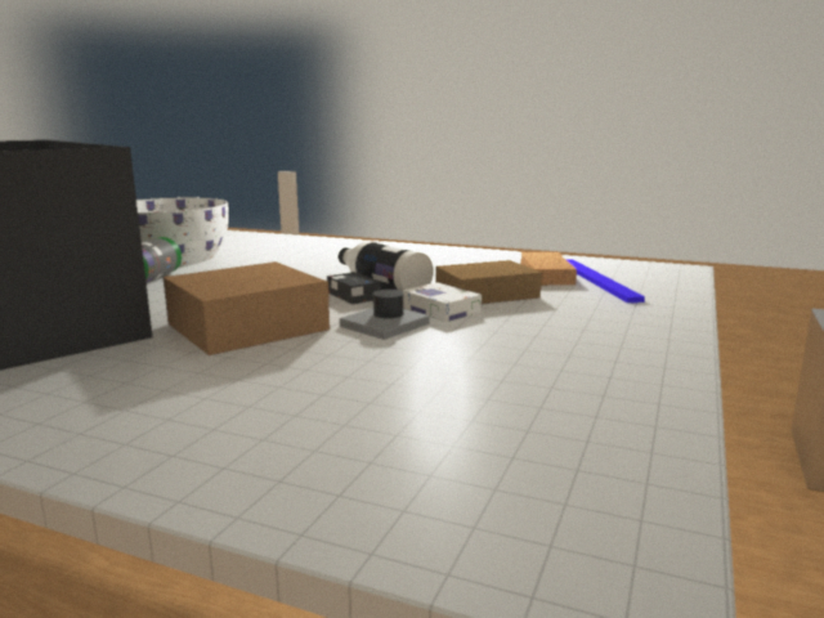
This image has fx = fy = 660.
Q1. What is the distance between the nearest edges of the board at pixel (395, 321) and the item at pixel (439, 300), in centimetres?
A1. 2.1

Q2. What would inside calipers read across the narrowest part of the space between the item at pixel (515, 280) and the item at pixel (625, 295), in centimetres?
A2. 10.9

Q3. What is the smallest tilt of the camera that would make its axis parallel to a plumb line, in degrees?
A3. 74

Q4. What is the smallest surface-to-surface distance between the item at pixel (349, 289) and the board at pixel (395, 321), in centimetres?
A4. 5.8

